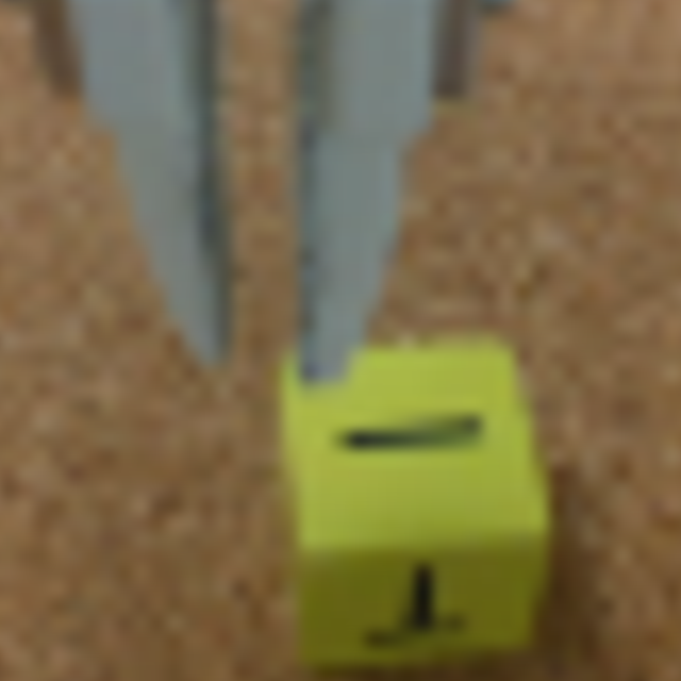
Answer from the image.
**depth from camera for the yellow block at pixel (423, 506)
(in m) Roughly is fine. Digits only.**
0.23

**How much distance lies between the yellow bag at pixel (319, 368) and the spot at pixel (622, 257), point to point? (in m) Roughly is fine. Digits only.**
yellow bag not visible

